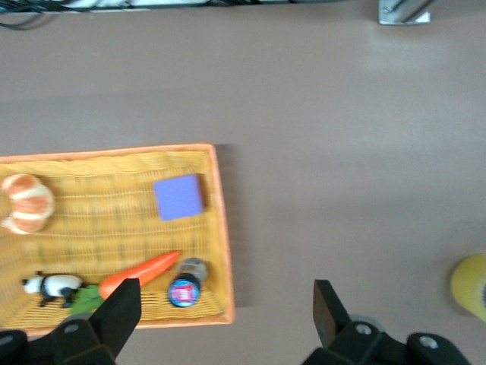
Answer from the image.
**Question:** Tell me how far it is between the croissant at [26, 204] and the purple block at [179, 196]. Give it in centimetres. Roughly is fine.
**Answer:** Somewhere around 24 cm.

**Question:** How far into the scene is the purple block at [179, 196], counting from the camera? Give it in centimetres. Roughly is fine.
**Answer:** Roughly 44 cm from the viewpoint.

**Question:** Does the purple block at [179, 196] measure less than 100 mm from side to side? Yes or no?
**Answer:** yes

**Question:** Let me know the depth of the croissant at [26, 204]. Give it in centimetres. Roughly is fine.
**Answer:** Somewhere near 45 cm.

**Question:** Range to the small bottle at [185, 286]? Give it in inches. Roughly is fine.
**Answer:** About 17 in.

